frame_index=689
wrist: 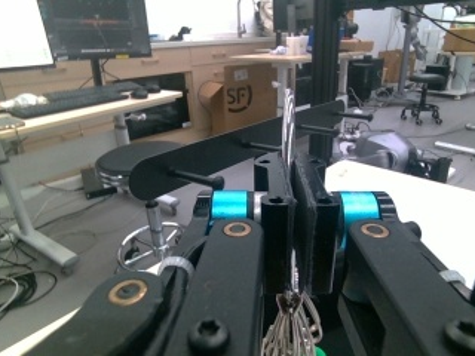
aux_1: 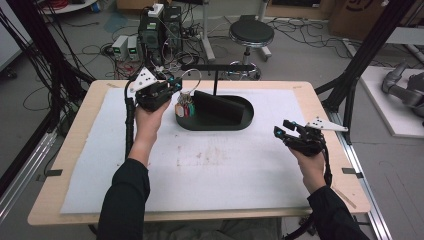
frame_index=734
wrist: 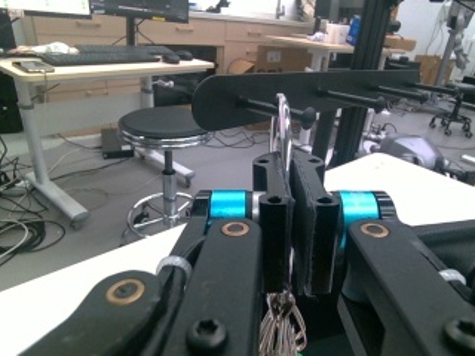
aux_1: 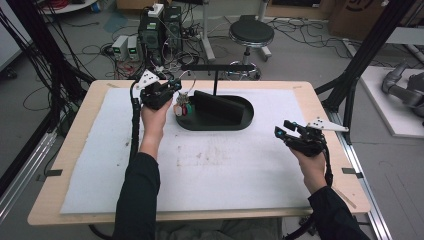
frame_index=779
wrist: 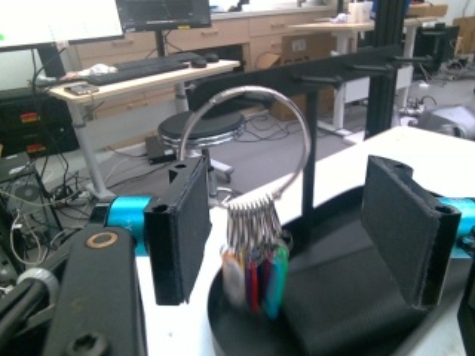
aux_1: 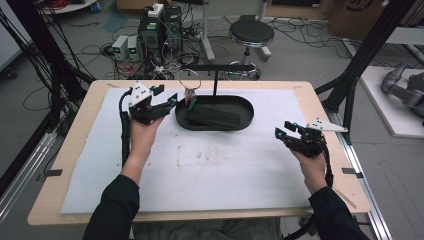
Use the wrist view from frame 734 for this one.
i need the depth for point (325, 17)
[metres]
2.51 meters

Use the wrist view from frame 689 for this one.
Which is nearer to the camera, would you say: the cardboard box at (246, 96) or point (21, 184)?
point (21, 184)

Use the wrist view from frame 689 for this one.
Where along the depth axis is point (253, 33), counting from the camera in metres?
3.45 meters

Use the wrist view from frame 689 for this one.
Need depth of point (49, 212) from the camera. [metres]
1.89 meters

